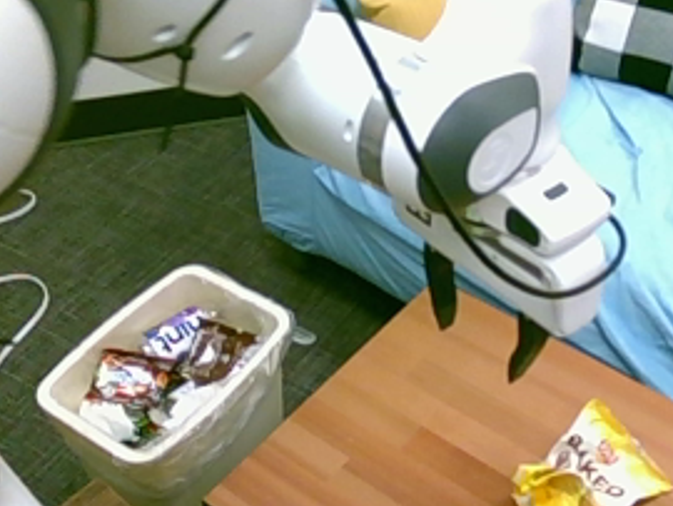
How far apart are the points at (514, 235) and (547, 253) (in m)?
0.028
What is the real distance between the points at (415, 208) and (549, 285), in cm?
15.3
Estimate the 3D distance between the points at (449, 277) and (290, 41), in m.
0.441
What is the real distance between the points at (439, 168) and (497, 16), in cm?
10.1
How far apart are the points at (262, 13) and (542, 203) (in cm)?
33.3
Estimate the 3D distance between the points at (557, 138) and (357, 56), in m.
0.165
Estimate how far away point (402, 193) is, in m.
0.605
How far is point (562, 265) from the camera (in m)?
0.679
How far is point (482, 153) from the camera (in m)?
0.584
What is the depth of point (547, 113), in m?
0.654
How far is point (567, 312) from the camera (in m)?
0.703
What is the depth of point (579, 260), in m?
0.686
